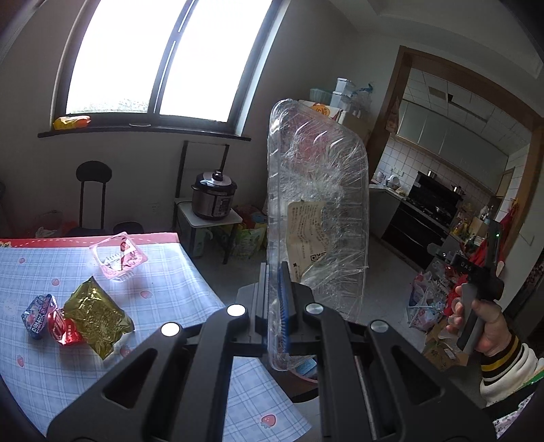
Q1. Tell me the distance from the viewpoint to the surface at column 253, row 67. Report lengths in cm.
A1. 138.0 cm.

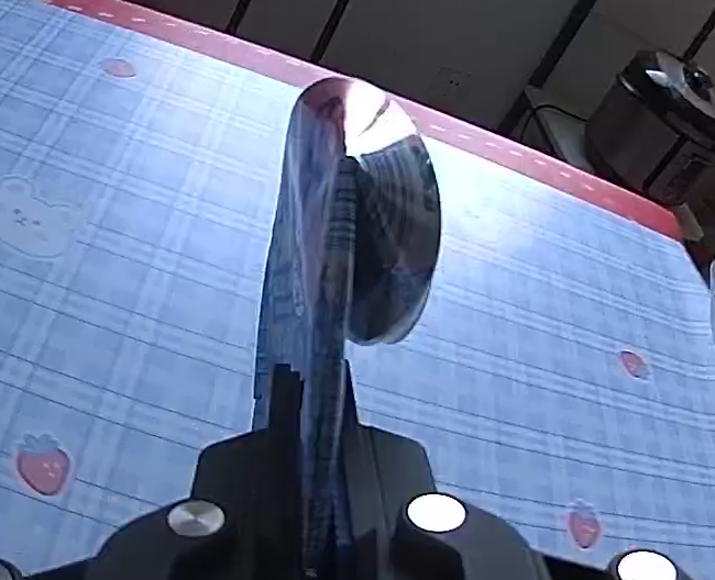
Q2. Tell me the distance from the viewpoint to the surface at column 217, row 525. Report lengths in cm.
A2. 7.2 cm.

